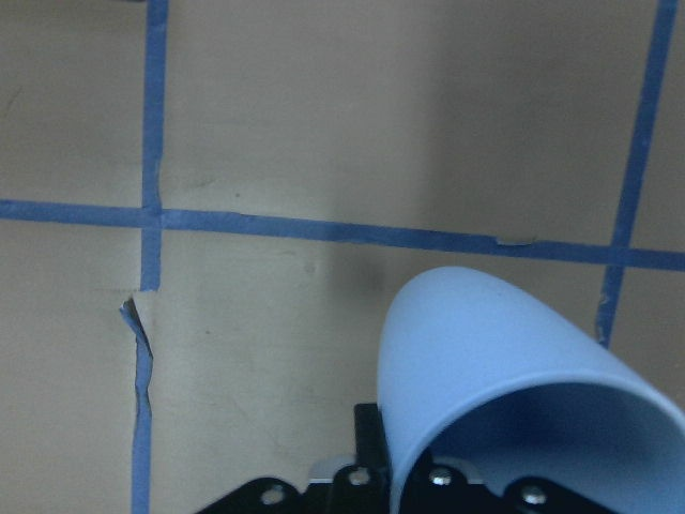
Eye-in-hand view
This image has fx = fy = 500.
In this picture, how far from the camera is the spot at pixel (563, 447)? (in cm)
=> Roughly 17.0 centimeters.
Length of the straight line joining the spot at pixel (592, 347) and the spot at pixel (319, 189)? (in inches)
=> Approximately 5.6 inches.
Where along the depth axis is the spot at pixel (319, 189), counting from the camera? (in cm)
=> Roughly 24.9 centimeters.
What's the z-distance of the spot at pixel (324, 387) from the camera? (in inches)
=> 10.5 inches from the camera.
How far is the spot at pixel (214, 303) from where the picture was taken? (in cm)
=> The depth is 25.9 centimeters.
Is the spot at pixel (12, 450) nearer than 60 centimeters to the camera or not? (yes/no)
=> Yes.
